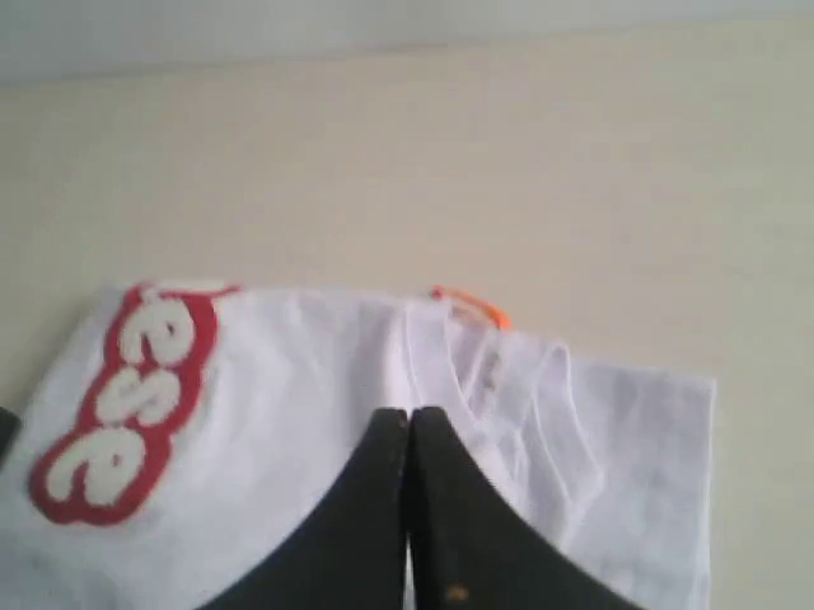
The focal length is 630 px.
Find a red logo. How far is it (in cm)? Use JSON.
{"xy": [94, 477], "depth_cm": 31.0}
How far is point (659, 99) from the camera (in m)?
0.449
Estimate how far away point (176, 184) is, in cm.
51.7
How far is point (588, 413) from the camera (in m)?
0.304
